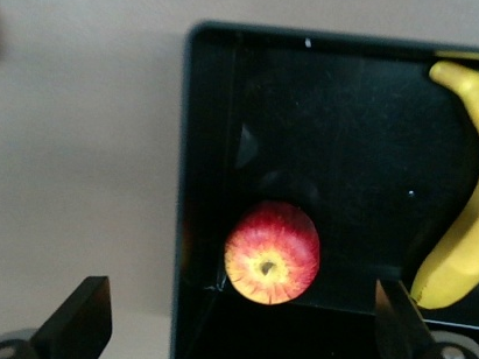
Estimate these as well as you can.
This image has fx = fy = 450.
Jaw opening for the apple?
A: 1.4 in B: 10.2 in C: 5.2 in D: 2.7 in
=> D: 2.7 in
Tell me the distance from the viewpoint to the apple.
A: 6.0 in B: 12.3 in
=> B: 12.3 in
